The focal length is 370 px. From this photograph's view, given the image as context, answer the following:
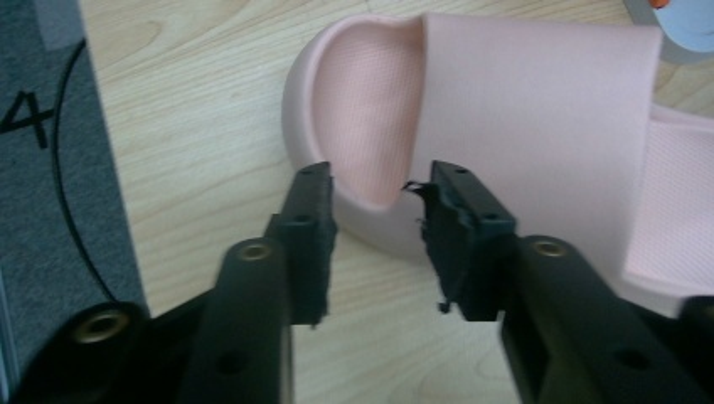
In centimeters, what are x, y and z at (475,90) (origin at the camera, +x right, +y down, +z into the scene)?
(4.5, -4.3, 13.9)

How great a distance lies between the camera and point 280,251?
3.01 inches

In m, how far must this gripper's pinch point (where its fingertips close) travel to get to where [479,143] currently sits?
0.06

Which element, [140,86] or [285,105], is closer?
[285,105]

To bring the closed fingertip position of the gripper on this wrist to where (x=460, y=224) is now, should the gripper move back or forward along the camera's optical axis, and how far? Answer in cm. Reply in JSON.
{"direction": "back", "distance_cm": 2.1}

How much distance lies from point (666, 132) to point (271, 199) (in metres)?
0.21

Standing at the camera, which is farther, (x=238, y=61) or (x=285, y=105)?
(x=238, y=61)

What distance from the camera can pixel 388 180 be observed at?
16.8cm

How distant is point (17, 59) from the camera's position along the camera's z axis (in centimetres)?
80.0

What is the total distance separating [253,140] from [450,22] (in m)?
0.11

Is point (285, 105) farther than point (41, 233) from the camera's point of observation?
No

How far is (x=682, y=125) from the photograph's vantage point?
19.3cm

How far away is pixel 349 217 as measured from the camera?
0.17 metres

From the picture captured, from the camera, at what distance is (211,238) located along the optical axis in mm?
186

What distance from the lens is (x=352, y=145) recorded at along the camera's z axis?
17.0 cm

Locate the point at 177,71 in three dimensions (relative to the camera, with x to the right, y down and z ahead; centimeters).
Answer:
(-9.7, -7.0, 19.6)

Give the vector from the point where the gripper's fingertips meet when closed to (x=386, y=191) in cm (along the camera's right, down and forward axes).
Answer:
(0.9, 0.0, 5.9)

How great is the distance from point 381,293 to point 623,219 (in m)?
0.11

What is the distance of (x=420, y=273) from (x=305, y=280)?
11.1 centimetres

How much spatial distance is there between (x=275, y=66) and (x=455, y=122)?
0.11 m

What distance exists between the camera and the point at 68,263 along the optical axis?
0.74 metres

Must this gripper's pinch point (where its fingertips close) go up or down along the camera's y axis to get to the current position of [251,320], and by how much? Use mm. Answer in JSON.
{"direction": "down", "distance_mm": 24}

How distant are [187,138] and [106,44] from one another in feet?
0.23

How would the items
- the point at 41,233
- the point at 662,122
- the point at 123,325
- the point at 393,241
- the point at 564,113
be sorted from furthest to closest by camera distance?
1. the point at 41,233
2. the point at 662,122
3. the point at 393,241
4. the point at 564,113
5. the point at 123,325

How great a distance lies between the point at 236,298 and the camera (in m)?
0.06

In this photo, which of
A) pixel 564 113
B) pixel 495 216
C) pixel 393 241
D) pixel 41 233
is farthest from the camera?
pixel 41 233

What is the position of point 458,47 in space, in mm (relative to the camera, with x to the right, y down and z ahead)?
(40, -60, 142)
